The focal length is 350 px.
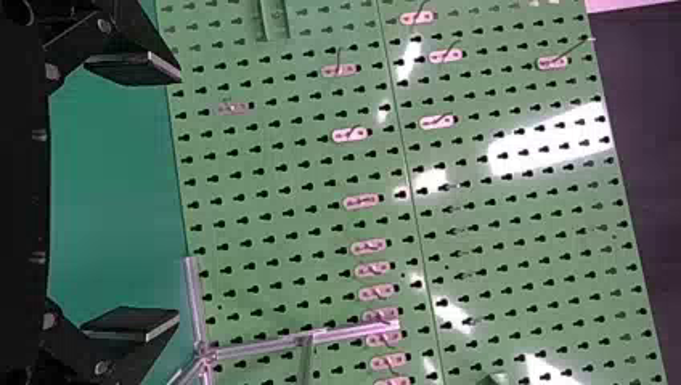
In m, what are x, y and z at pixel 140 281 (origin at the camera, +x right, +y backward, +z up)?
(-0.317, -0.548, -0.138)

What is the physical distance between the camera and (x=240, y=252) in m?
0.743

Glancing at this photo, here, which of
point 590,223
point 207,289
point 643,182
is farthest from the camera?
point 643,182

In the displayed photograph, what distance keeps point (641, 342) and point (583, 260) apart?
0.727 ft

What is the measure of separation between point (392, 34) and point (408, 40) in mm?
40

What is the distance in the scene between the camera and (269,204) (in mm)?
753

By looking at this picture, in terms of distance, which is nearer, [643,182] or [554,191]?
[554,191]

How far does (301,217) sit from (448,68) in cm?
47.8

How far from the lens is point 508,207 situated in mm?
781

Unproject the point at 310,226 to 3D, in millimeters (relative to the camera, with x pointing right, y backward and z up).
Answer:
(-63, -753, -69)

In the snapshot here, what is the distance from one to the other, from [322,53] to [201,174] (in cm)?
37.9

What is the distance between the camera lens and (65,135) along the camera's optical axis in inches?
16.84

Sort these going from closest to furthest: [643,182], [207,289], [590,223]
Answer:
[207,289]
[590,223]
[643,182]

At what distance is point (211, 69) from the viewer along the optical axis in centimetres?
76.7

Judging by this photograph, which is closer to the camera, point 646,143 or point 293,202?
point 293,202

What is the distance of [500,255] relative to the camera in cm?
77.2

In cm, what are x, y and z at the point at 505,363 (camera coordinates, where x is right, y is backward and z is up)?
(36.3, -75.6, -37.0)

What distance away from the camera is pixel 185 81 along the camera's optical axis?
2.501 ft

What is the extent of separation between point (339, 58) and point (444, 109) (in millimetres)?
264

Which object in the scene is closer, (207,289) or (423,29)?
(207,289)

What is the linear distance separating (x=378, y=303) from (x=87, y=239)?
541mm

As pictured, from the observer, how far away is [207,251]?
0.739m

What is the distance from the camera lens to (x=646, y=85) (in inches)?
35.27
